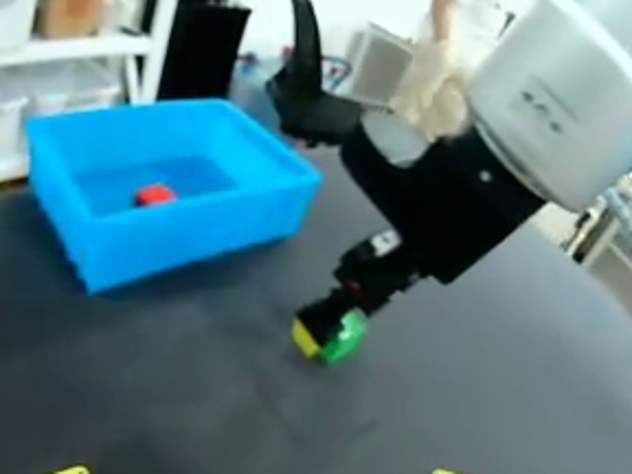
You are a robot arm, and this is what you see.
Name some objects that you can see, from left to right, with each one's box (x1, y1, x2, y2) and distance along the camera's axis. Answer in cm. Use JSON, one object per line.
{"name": "blue plastic bin", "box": [26, 101, 320, 294], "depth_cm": 49.4}
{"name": "clear plastic storage box", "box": [26, 61, 123, 116], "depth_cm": 138.0}
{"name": "red block", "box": [134, 182, 178, 206], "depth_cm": 39.4}

